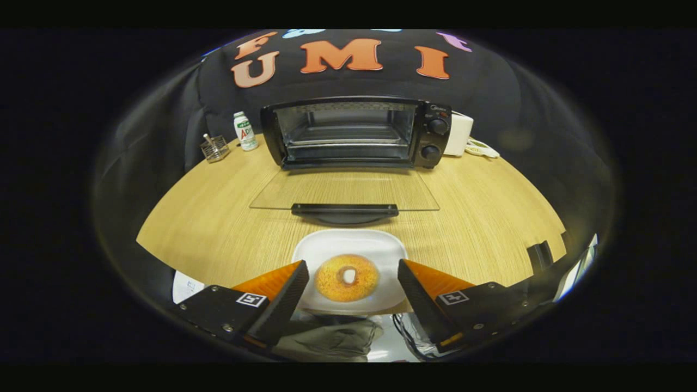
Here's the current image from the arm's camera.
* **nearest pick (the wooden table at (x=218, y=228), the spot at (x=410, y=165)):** the wooden table at (x=218, y=228)
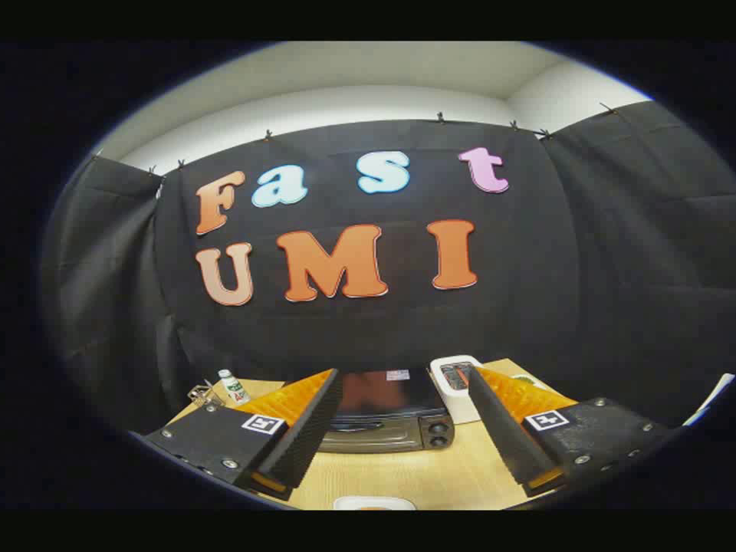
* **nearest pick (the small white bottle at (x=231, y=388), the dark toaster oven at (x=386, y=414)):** the dark toaster oven
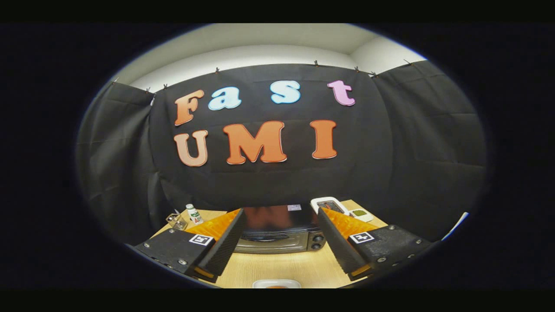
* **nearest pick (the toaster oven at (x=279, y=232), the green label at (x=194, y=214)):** the toaster oven
